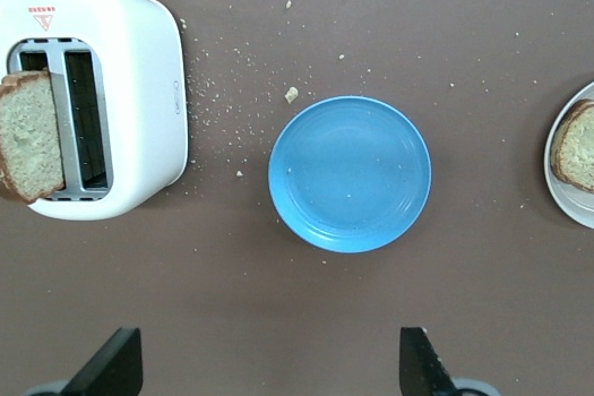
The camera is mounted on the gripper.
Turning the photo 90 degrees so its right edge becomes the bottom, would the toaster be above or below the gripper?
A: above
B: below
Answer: A
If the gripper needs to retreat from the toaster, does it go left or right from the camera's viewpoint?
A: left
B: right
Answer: B
